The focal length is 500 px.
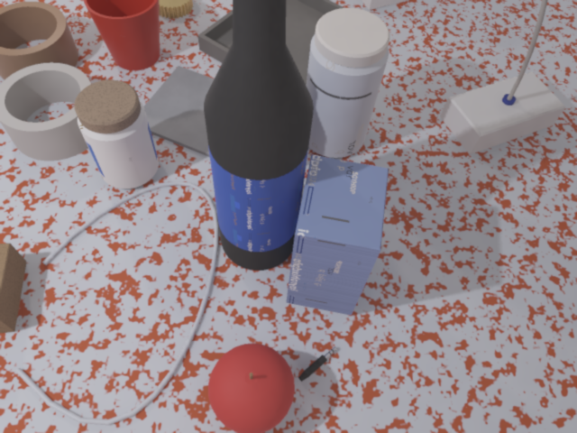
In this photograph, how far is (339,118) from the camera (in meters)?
0.499

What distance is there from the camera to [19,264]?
456 millimetres

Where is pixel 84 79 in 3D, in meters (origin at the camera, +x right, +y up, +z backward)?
(-0.221, 0.148, -0.536)

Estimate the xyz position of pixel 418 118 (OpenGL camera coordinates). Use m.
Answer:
(0.157, 0.118, -0.598)

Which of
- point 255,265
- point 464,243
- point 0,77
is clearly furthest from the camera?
point 0,77

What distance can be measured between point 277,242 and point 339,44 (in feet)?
0.605

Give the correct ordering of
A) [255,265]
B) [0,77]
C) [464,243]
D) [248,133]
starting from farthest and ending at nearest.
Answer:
1. [0,77]
2. [464,243]
3. [255,265]
4. [248,133]

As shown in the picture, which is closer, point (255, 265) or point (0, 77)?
point (255, 265)

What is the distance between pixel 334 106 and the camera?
1.596 feet

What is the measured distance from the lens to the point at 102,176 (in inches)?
20.24

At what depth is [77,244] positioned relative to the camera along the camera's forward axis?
0.486m

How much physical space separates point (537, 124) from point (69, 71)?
53.6cm

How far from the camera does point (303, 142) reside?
13.57 inches

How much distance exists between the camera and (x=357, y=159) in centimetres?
56.0

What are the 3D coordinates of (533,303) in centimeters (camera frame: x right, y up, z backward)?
(23.7, -8.4, -47.9)

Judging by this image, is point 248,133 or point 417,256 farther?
point 417,256

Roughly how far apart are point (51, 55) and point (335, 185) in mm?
399

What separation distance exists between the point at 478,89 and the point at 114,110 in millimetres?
405

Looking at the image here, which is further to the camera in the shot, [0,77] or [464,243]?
[0,77]

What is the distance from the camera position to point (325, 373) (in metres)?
0.433

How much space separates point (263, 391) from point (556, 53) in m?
0.606

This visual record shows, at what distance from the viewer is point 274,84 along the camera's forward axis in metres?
0.301

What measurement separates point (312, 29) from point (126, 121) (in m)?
0.332
